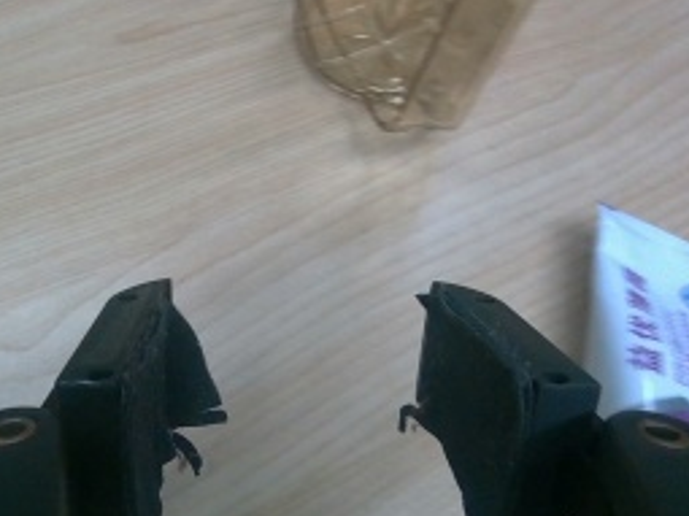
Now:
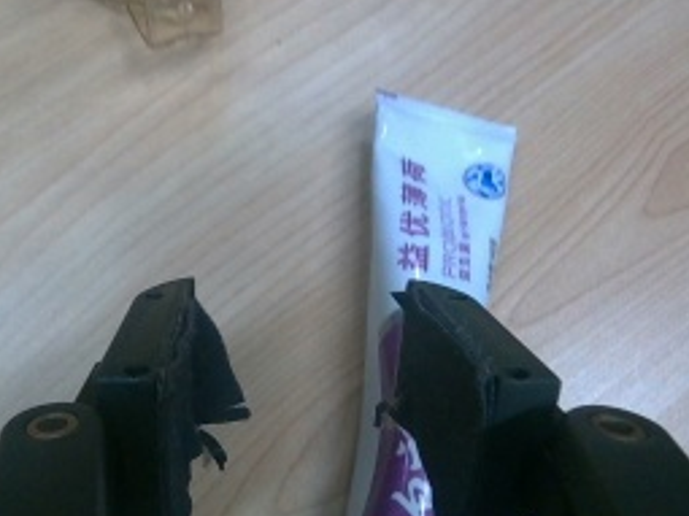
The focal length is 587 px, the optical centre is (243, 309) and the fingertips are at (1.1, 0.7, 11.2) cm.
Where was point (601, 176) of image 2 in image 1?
out of view
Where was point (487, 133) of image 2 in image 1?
out of view
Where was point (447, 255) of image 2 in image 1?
[677, 363]
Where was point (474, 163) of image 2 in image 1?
out of view
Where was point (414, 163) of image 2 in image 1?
[635, 273]
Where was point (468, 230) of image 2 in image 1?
out of view
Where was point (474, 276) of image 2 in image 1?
out of view
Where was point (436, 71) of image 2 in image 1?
[641, 197]
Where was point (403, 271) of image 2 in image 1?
[635, 370]
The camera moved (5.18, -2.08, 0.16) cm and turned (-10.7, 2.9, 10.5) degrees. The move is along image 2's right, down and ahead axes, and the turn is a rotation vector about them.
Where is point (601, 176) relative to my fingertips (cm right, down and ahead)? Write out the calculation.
Same point in image 1: out of view, so can't triangulate
Depth ~ 18.8 cm
Right of the camera = (x - centre x) * depth / focal length = (601 - 243) * 18.8 / 587 = 11.5 cm
Down from the camera = (y - centre y) * depth / focal length = (176 - 309) * 18.8 / 587 = -4.3 cm
Offset = (right, down, depth) - fingertips = (11.5, -4.3, 18.8) - (1.1, 0.7, 11.2) = (10.4, -5.0, 7.6) cm
Between the fingers? no
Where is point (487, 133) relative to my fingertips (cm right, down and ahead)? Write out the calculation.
Same point in image 1: out of view, so can't triangulate
Depth ~ 17.8 cm
Right of the camera = (x - centre x) * depth / focal length = (487 - 243) * 17.8 / 587 = 7.4 cm
Down from the camera = (y - centre y) * depth / focal length = (133 - 309) * 17.8 / 587 = -5.3 cm
Offset = (right, down, depth) - fingertips = (7.4, -5.3, 17.8) - (1.1, 0.7, 11.2) = (6.3, -6.0, 6.6) cm
Between the fingers? no
